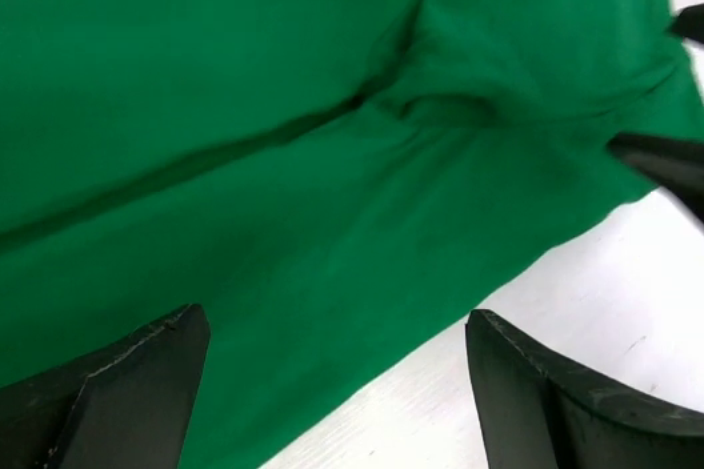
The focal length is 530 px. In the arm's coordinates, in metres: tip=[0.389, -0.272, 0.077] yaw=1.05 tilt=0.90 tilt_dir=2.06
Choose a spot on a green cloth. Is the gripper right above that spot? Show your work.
Green cloth: pixel (319, 139)
Where the gripper would land: (262, 288)
Gap right in the picture ~ 0.022 m
Gap up in the picture ~ 0.053 m
Picture right, in the arm's axes = (cos(yaw), sin(yaw)) = (cos(1.05), sin(1.05)) = (0.498, 0.867)
Picture up, in the arm's axes = (-sin(yaw), cos(yaw)) = (-0.867, 0.498)
Move = gap right * picture right + gap up * picture up = 0.022 * (0.498, 0.867) + 0.053 * (-0.867, 0.498) = (-0.035, 0.045) m
New position = tip + move = (0.389, -0.272) + (-0.035, 0.045) = (0.354, -0.227) m
Distance to move = sqrt((-0.035)**2 + 0.045**2) = 0.057 m
Lined up (within 0.02 m)? 0.057 >= 0.02, so no
